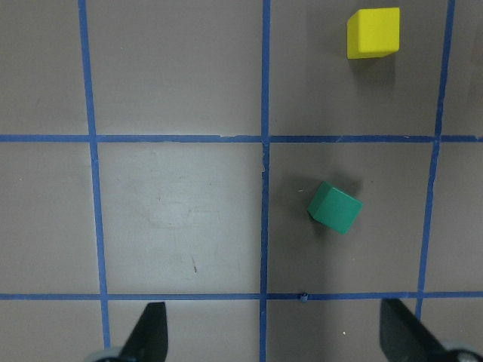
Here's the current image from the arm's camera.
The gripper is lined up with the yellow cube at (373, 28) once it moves 14.0 centimeters to the right and 21.1 centimeters up.
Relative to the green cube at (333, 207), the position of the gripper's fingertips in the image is lower.
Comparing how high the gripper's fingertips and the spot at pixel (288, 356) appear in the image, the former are higher.
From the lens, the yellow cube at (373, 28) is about 41.6 centimeters away.
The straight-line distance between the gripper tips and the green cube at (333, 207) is 31.1 centimeters.
